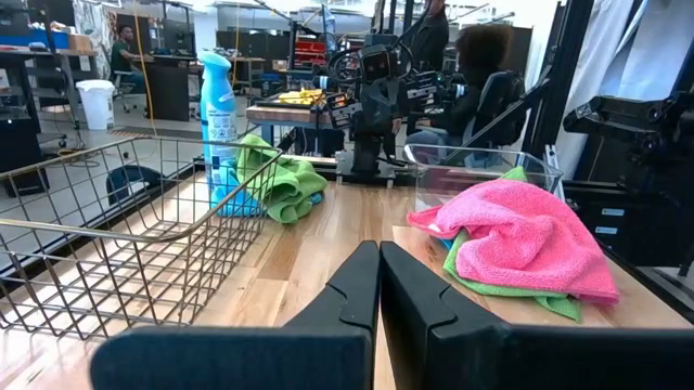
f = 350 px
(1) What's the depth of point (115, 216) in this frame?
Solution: 0.52 m.
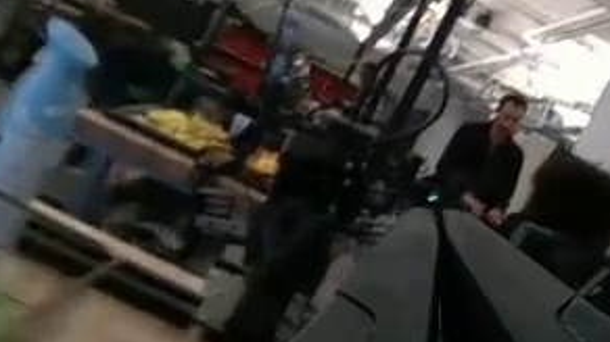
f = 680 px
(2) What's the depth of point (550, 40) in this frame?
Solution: 5.32 m.
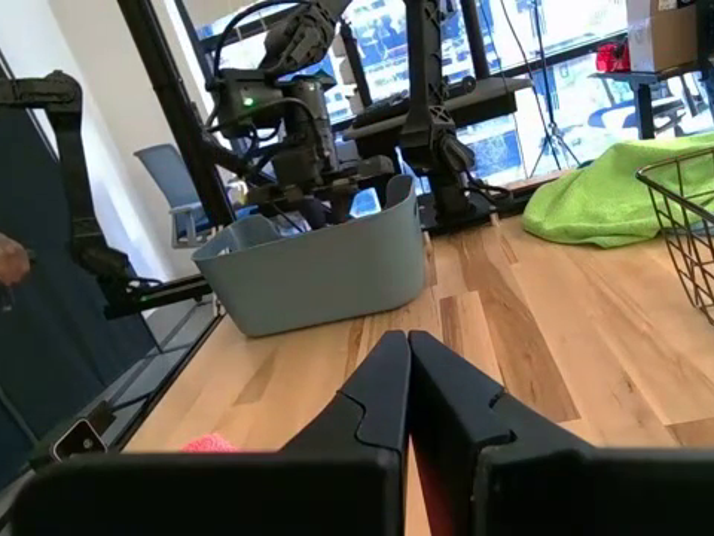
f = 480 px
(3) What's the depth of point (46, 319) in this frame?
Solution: 2.44 m.
